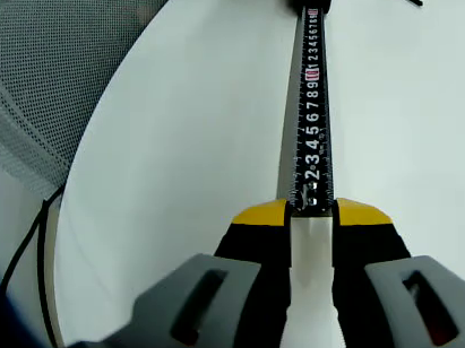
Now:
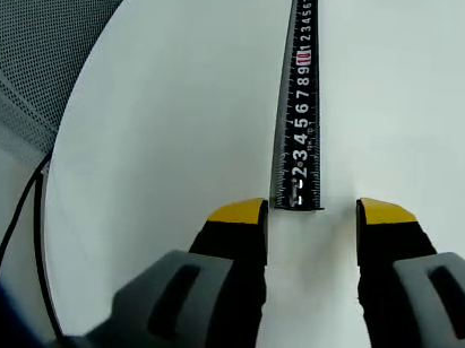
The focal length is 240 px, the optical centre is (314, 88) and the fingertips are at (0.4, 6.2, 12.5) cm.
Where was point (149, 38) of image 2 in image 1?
[161, 85]
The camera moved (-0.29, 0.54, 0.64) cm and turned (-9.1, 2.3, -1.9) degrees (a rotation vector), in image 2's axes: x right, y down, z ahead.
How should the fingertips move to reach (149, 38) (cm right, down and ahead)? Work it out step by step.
Match in image 1: (161, 85)
Lens distortion: too large to triangulate
Depth: about 17.1 cm
Right of the camera: about -14.4 cm
Down from the camera: about -4.3 cm
From the fingertips = (right, down, depth) - fingertips = (-14.4, -4.3, 17.1) - (0.4, 6.2, 12.5) = (-14.8, -10.5, 4.6) cm
If I closed now, would that point be between the fingertips? no
